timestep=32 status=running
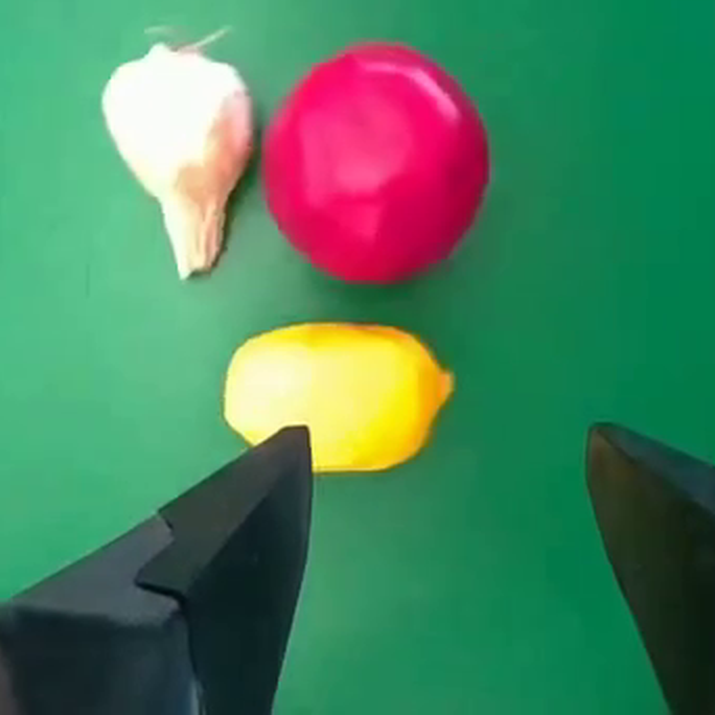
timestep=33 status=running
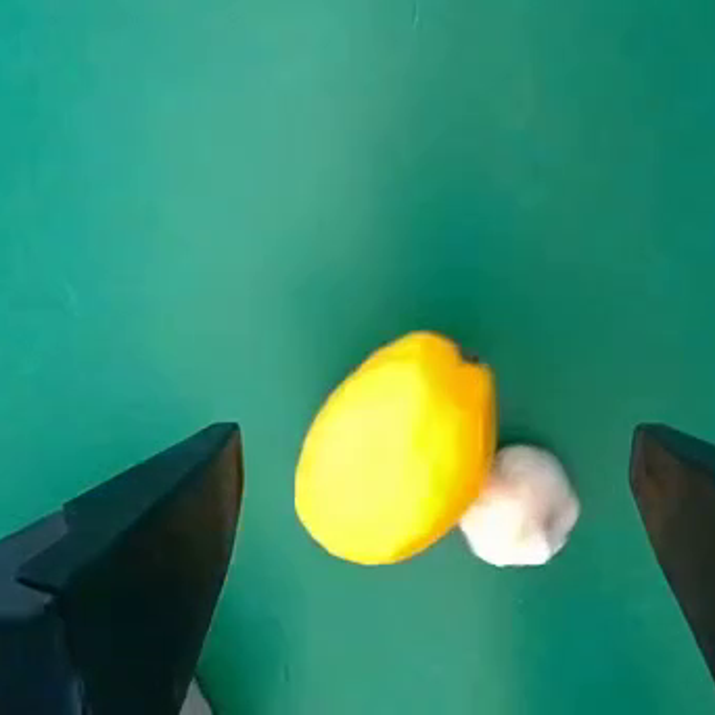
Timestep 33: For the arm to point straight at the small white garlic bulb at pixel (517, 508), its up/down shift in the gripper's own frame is 5.5 centimeters down.
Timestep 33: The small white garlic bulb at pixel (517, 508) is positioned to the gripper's right.
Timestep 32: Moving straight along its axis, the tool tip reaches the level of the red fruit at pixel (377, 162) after 8.8 centimeters.
